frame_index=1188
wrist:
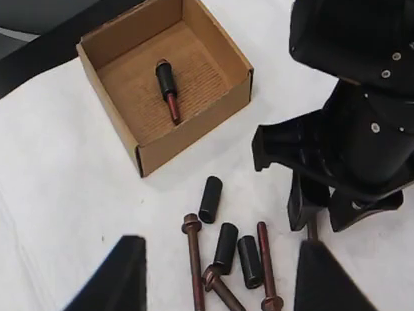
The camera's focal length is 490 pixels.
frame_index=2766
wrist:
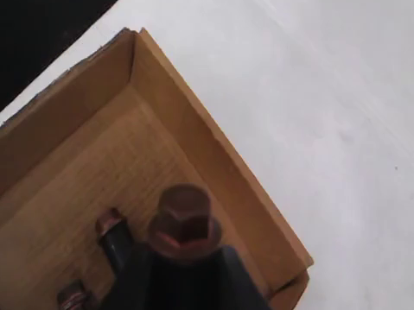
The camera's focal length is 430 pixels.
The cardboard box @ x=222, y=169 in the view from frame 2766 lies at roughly 225 millimetres from the camera.
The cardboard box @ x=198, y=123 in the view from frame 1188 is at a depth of 454 millimetres.
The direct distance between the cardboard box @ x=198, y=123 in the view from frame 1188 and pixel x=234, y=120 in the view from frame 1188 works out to 46 millimetres.
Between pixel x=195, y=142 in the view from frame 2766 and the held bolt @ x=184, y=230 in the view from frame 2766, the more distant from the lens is pixel x=195, y=142 in the view from frame 2766.
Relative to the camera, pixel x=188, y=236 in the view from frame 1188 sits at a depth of 408 millimetres.
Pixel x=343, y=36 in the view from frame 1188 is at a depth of 223 millimetres.
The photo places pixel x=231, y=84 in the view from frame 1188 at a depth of 506 millimetres.
